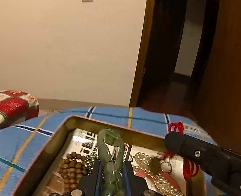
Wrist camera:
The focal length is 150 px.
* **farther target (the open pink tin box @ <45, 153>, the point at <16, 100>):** the point at <16, 100>
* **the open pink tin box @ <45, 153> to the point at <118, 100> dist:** 1180 mm
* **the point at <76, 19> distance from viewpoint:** 975 mm
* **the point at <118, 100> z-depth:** 1324 mm
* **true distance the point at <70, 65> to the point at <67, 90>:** 239 mm
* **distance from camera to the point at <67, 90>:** 1254 mm
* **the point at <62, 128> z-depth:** 182 mm
